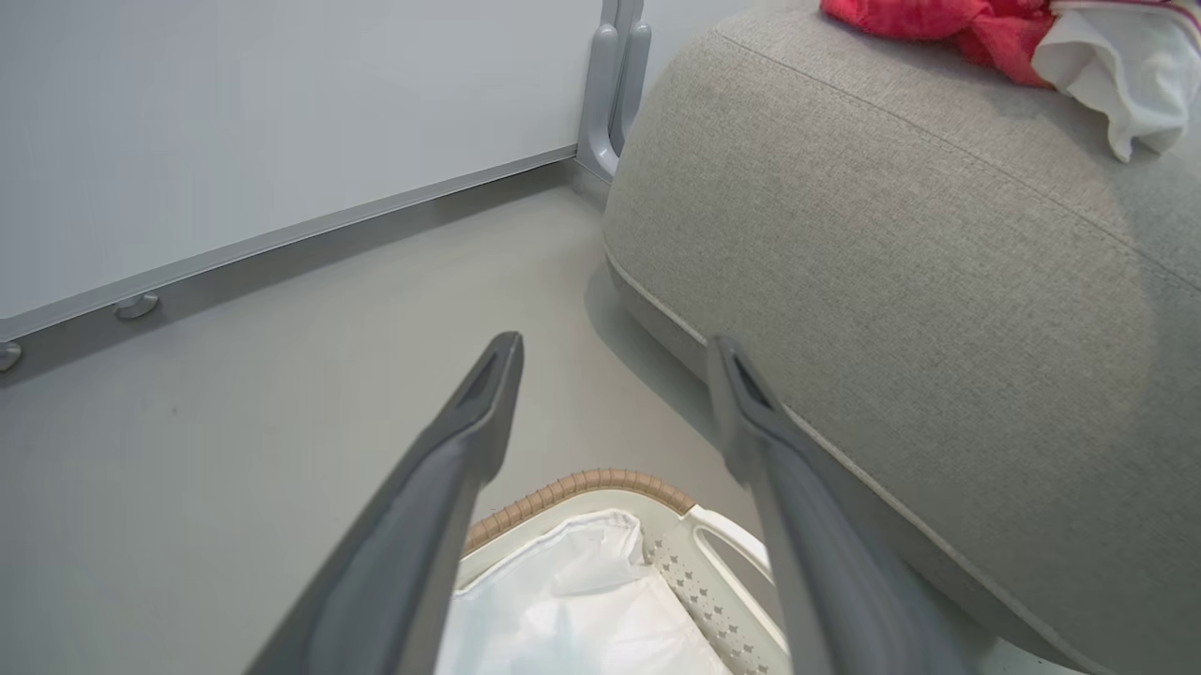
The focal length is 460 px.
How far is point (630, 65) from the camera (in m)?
0.633
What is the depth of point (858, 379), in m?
0.312
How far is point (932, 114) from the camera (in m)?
0.264
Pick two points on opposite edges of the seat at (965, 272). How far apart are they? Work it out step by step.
Real size ≈ 28.7 cm
Opposite edges: (880, 496), (1036, 90)
Apparent size = sqrt((1036 - 880)^2 + (496 - 90)^2) = 435 px
